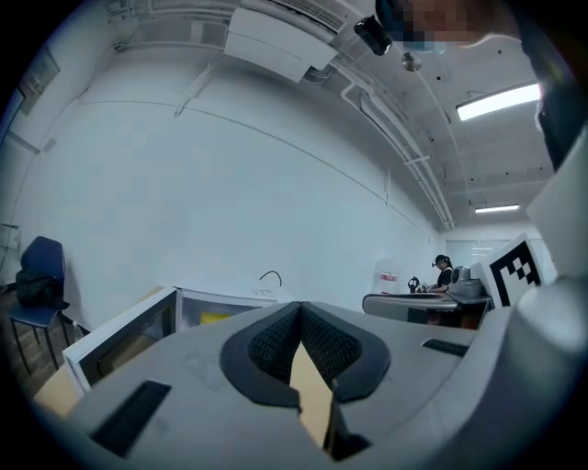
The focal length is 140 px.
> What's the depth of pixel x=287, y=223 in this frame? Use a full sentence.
The range from the camera to pixel x=287, y=223 is 105.3 centimeters.
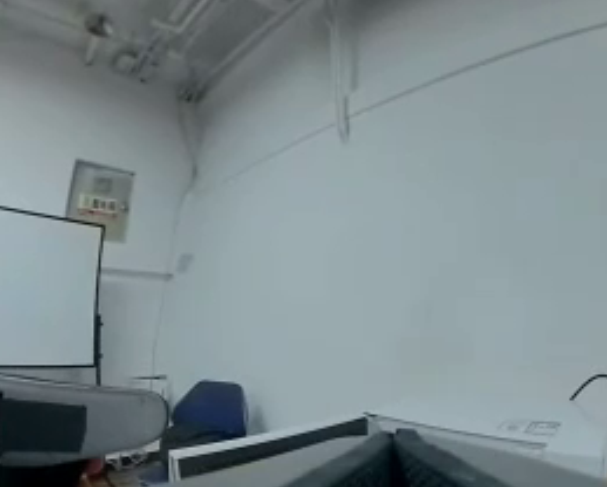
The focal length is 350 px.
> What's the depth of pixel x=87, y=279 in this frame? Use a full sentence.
The range from the camera to pixel x=87, y=279 is 205.9 centimeters.
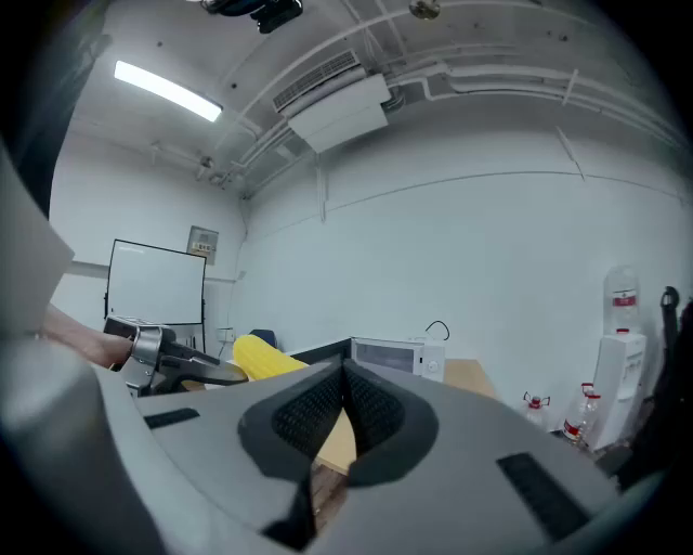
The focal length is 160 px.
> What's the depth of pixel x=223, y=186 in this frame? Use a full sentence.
The range from the camera to pixel x=223, y=186 is 204.0 centimeters.
